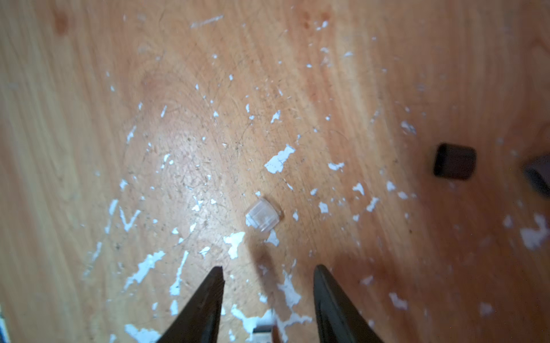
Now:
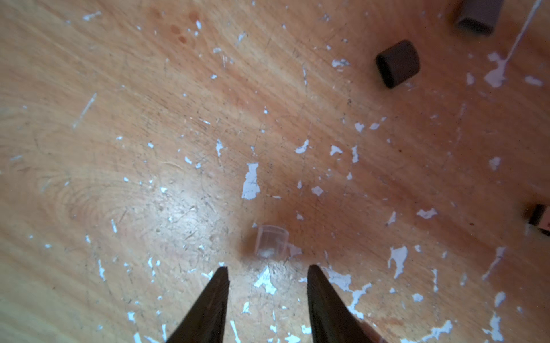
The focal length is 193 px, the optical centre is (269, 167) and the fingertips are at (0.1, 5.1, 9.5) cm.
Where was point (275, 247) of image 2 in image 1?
[260, 223]
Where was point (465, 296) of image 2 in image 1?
out of view
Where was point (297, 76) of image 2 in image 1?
[369, 112]
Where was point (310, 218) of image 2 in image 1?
[302, 224]
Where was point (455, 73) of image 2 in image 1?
[497, 206]
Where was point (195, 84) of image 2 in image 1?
[292, 61]
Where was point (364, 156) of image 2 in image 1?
[378, 212]
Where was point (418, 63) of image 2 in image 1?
[470, 174]
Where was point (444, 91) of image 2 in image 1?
[479, 214]
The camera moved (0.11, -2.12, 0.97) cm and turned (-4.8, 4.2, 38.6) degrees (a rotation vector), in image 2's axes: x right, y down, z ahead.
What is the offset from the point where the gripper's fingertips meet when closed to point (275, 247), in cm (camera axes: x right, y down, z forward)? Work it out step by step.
Same point in image 1: (260, 223)
Lens distortion: small
Corrected for the turn = (260, 223) rotated by (4.8, -4.2, -38.6) degrees = (278, 205)
Disparity in y = 205 - 247 = -42 px
Pixels from centre = 205 - 167 = 38 px
Depth = (focal length * move down - pixels from centre * move ahead) / disparity = (193 * (-2.12) - 38 * 0.97) / (-42) = (-409.16 - 36.86) / (-42) = -446.02 / (-42) = 10.6 cm
Right of the camera ~ 0.3 cm
Down from the camera ~ 4.1 cm
Offset = (right, down, depth) - fingertips = (0.3, 4.1, 10.6) - (0.1, 5.1, 9.5) = (0.2, -1.0, 1.1) cm
Between the fingers? maybe
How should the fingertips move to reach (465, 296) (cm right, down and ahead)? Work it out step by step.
Same point in image 1: out of view, so can't triangulate
Depth by eye ~ 12.0 cm
Right of the camera ~ 12.2 cm
Down from the camera ~ 7.5 cm
Offset = (right, down, depth) - fingertips = (12.2, 7.5, 12.0) - (0.1, 5.1, 9.5) = (12.1, 2.4, 2.5) cm
Between the fingers? no
